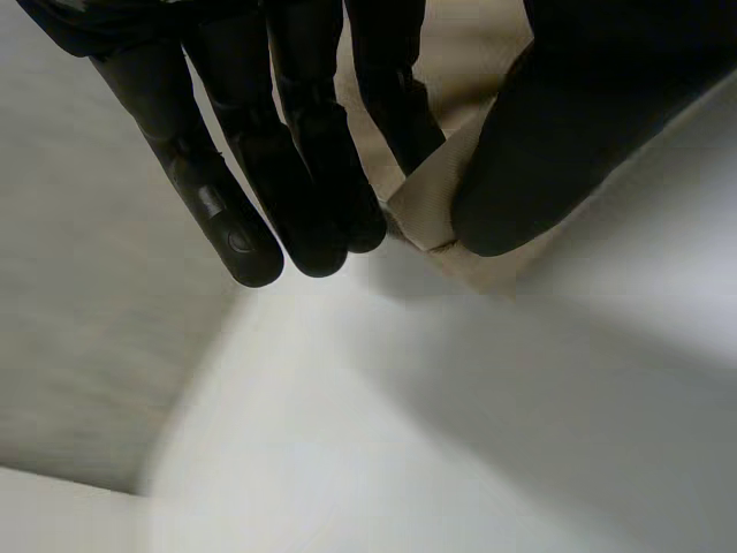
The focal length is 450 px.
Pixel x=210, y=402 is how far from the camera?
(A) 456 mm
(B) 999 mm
(A) 456 mm
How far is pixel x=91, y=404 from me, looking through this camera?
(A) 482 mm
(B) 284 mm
(A) 482 mm
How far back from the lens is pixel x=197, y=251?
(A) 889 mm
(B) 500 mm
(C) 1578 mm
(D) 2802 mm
(B) 500 mm
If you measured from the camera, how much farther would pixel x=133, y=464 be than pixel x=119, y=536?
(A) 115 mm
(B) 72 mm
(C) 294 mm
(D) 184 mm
(B) 72 mm
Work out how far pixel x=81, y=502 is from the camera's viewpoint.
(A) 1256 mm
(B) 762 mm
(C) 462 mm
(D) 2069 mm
(C) 462 mm
